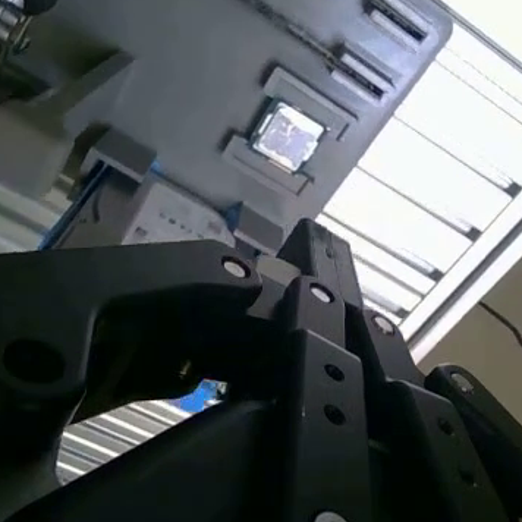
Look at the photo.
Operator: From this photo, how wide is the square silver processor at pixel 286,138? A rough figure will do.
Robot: 3cm.
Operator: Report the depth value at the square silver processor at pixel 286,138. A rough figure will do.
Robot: 34cm.
